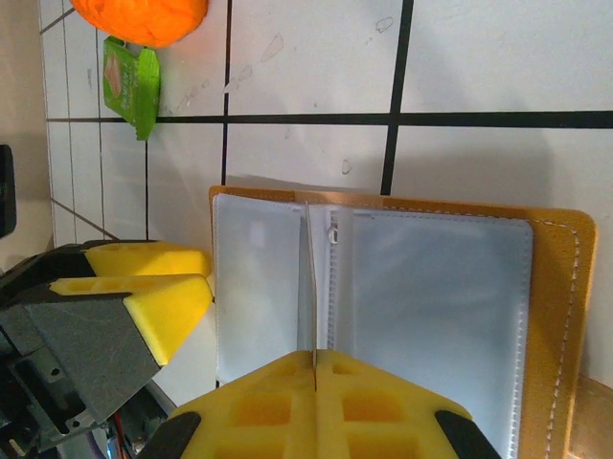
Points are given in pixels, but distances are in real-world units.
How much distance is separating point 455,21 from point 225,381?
0.182 meters

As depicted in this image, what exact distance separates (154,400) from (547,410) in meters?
0.283

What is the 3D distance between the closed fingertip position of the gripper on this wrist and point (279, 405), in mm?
23

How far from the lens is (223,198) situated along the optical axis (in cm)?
17.8

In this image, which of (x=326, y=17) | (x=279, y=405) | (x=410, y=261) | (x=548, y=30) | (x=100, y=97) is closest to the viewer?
(x=279, y=405)

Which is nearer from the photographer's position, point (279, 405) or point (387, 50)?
point (279, 405)

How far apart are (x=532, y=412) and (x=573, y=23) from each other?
96mm

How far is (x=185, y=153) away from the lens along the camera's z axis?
22.4cm

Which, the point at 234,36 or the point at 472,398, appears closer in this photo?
the point at 472,398

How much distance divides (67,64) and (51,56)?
0.064m

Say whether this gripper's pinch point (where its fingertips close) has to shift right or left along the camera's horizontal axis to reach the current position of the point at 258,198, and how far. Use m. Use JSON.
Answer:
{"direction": "left", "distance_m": 0.024}

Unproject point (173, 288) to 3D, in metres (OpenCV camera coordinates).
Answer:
(-0.057, 0.024, 0.162)

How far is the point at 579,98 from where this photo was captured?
0.088 m

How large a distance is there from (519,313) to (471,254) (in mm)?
19

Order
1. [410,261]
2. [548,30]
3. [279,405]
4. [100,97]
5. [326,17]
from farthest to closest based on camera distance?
[100,97] > [326,17] > [410,261] > [548,30] > [279,405]

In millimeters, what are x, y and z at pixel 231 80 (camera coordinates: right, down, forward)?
(-37, -75, 184)

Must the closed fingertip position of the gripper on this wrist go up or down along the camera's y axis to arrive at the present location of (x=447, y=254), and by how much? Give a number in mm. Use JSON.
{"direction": "up", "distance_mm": 28}

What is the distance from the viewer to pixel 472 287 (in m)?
0.103

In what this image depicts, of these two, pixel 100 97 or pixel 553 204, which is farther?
pixel 100 97

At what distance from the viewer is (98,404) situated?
15.3cm

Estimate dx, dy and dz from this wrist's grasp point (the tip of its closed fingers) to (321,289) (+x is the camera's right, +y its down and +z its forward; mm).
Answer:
(4, -14, 47)

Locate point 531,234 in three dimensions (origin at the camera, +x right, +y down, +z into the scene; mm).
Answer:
(55, 0, 93)

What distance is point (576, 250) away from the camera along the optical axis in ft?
0.289

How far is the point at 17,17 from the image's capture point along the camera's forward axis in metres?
0.484

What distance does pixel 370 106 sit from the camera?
12.9 cm

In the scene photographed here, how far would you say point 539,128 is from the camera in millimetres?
94

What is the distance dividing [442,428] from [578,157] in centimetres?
7.2
